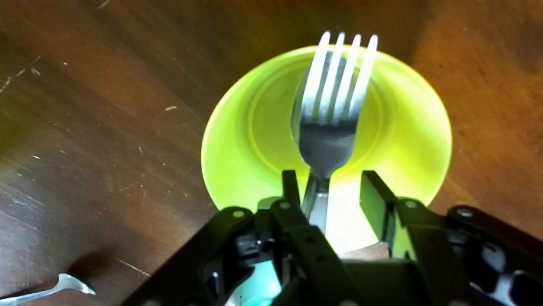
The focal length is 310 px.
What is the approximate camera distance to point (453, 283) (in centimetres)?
7.6

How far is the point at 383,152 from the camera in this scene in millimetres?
195

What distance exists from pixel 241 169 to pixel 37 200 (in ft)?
0.528

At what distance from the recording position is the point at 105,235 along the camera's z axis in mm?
249

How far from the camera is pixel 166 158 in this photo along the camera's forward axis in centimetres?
20.8

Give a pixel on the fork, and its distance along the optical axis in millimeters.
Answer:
(326,147), 168 millimeters

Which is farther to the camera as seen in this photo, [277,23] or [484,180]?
[484,180]

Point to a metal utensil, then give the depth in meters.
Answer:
(63, 285), 0.280 meters

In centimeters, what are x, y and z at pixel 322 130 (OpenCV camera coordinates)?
(2.6, -1.3, 16.5)

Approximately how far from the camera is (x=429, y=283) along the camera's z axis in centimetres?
7.6

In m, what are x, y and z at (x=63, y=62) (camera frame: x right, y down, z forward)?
(-0.117, -0.052, 0.174)

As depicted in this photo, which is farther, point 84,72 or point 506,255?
point 84,72

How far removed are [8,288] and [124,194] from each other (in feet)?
0.582

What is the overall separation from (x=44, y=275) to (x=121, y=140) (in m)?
0.173

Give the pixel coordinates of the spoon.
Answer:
(297, 114)

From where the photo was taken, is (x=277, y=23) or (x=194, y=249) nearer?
(x=194, y=249)

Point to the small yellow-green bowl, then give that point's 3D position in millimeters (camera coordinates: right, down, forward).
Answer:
(238, 157), at (-22, 1, 192)

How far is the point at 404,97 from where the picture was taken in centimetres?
16.5

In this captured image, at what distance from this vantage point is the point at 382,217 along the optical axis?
13.7 centimetres

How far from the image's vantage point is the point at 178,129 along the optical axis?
196 millimetres

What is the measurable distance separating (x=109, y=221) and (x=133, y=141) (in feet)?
0.262
